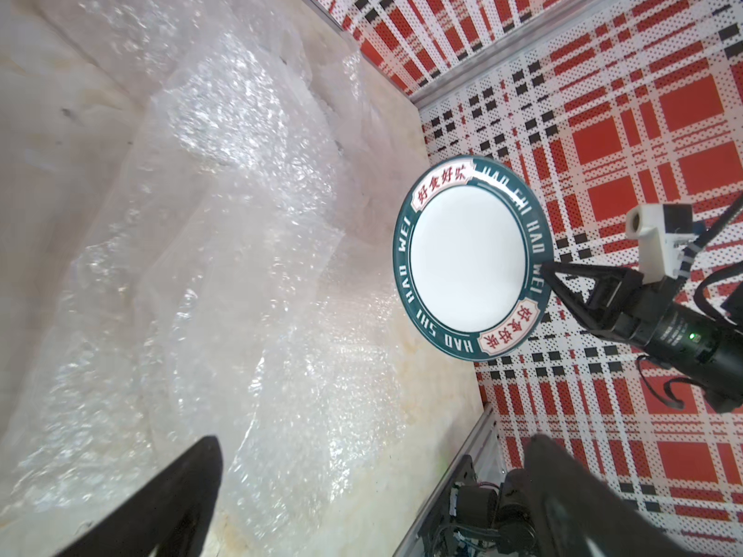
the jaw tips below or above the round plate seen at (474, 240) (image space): Below.
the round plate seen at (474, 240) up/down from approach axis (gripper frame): 3 centimetres down.
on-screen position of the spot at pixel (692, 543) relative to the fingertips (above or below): Below.
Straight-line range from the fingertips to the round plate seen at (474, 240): 27 centimetres.
